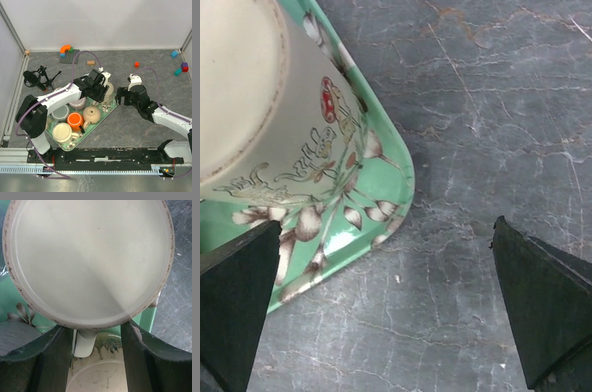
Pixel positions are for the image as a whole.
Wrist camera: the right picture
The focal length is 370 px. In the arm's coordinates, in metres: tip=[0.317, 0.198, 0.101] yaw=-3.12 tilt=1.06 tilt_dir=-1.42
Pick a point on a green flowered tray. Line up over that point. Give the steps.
Green flowered tray: pixel (392, 181)
Spot straight below the gripper: (419, 234)
Gap right in the image ≈ -0.016 m
Gap up in the image ≈ 0.034 m
Image right, in the arm's axes = (cos(yaw), sin(yaw)) = (cos(-3.12), sin(-3.12)) = (-1.000, -0.022)
Image up, in the arm's axes = (-sin(yaw), cos(yaw)) = (0.022, -1.000)
Move = gap right * image right + gap up * image up = -0.016 * (-1.000, -0.022) + 0.034 * (0.022, -1.000) = (0.017, -0.034) m
Goal = tip + move = (0.317, 0.198) + (0.017, -0.034) = (0.334, 0.164) m
Length of the move = sqrt(0.017^2 + (-0.034)^2) = 0.038 m
Lined up before moving (within 0.02 m)? 0.038 >= 0.02, so no
